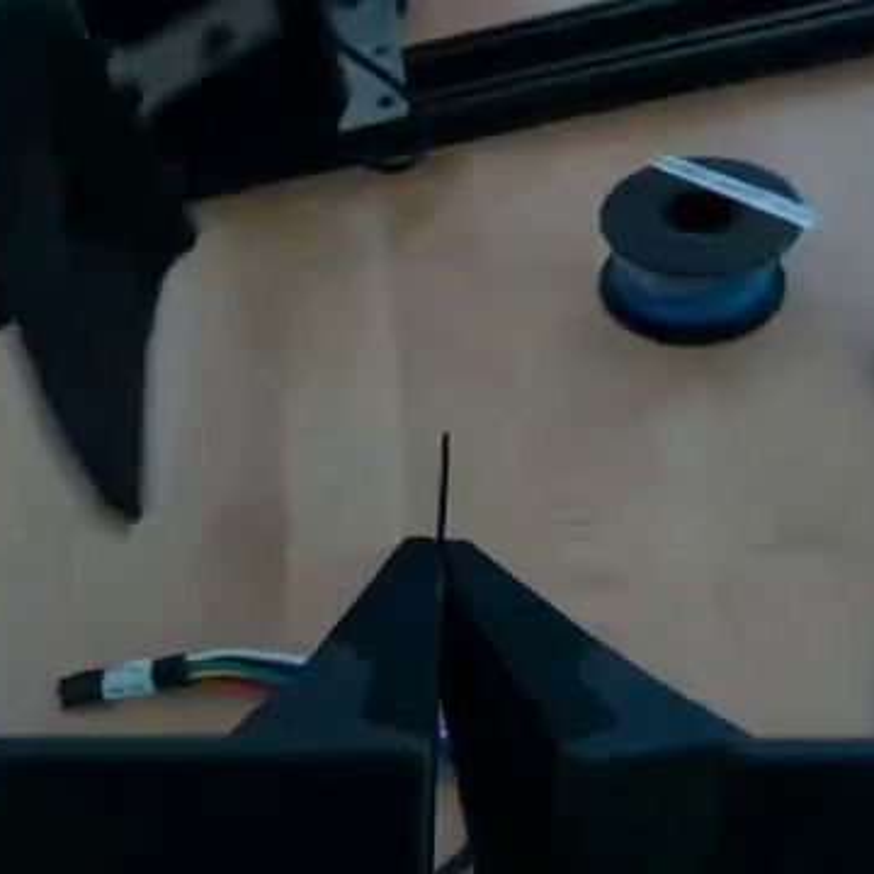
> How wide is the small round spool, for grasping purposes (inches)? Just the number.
3
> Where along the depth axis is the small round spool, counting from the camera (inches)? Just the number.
10
